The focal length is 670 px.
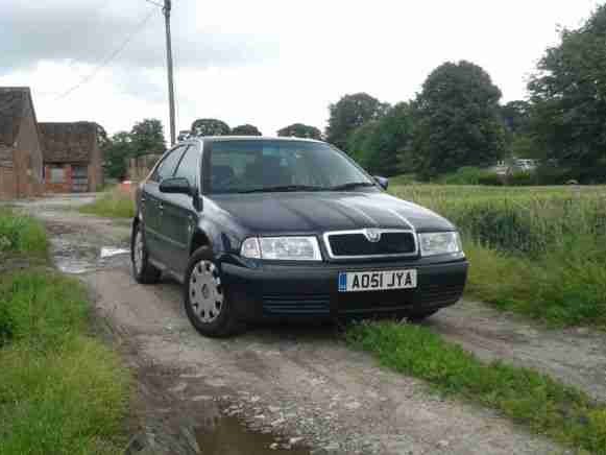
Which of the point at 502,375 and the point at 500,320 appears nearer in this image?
the point at 502,375

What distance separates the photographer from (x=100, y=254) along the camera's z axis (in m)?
9.77

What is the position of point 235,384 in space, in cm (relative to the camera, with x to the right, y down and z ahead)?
(-40, 93, 399)

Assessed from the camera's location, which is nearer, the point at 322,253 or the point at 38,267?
the point at 322,253

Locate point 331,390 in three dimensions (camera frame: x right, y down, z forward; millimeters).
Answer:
(160, 934, 3858)

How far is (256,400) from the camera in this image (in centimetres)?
372

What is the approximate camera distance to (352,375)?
4.13 m

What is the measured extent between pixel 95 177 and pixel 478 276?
2095 inches

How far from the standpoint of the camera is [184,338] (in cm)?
504

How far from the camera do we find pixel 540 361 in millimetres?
4616

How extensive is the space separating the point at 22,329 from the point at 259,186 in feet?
7.32

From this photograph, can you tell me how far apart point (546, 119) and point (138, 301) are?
36.3 m

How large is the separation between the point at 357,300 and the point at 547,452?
184 cm

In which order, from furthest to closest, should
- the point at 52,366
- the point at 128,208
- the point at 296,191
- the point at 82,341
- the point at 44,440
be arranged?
the point at 128,208
the point at 296,191
the point at 82,341
the point at 52,366
the point at 44,440

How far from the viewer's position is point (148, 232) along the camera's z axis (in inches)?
278

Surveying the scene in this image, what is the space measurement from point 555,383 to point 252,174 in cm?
303

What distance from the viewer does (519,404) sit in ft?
11.6

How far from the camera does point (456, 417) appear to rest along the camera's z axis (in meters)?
3.45

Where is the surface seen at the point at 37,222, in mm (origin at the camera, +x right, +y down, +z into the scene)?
(-4580, -81, 11400)

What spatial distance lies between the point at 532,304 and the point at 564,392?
257 centimetres

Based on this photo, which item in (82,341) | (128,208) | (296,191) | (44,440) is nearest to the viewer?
(44,440)

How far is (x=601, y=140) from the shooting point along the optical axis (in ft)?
121

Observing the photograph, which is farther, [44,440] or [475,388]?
[475,388]
